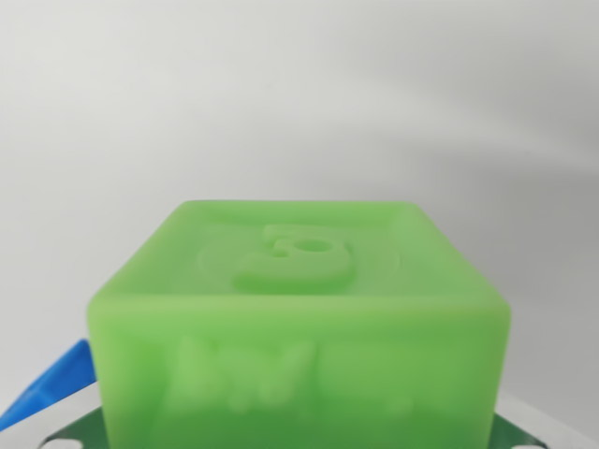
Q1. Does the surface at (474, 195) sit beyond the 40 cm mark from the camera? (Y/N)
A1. N

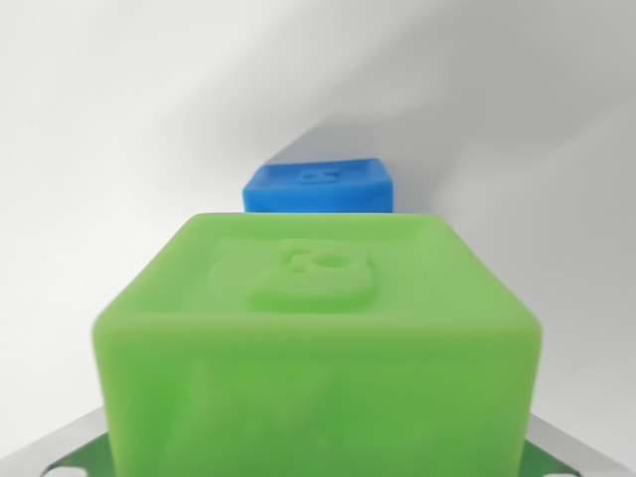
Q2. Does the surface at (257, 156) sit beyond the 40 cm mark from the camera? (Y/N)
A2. N

